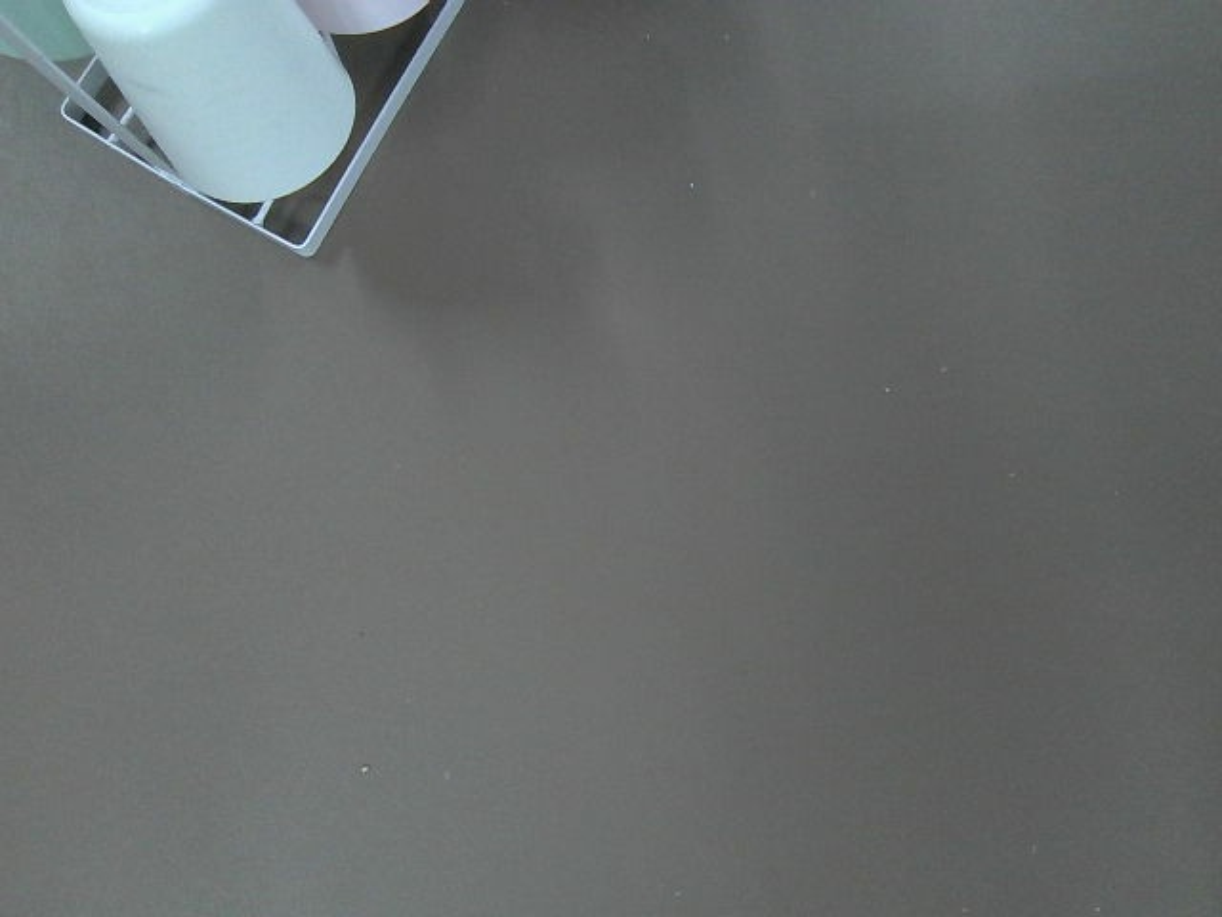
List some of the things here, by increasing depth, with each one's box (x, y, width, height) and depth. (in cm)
- white plastic cup: [65, 0, 290, 203]; 30.1 cm
- white wire rack: [0, 0, 464, 258]; 43.2 cm

